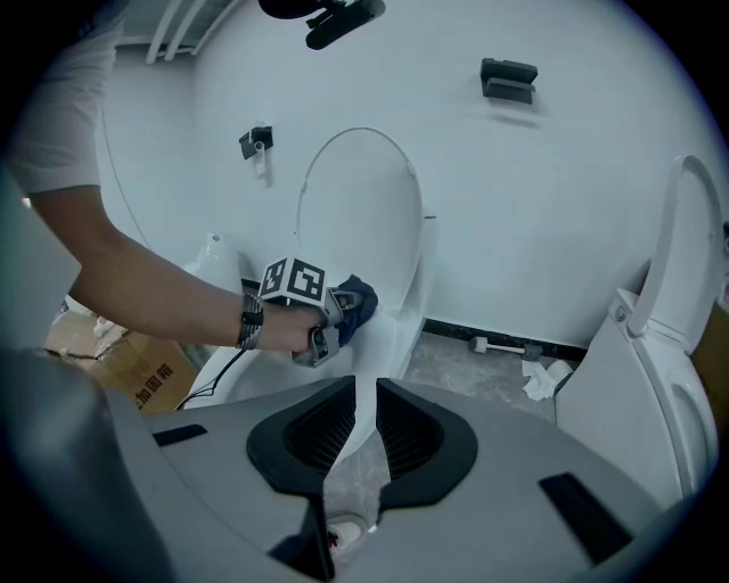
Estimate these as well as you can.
1. depth of the spot at pixel (330,323)
A rough figure will do.
25cm
2. distance from camera to the spot at pixel (455,344)? A rough figure will do.
76cm
3. what's the real distance the spot at pixel (453,204) to the raised lid @ (358,205)
A rough figure will do.
38cm
4. How far from the camera would you say the raised lid @ (358,205) is? A rough figure will do.
37cm
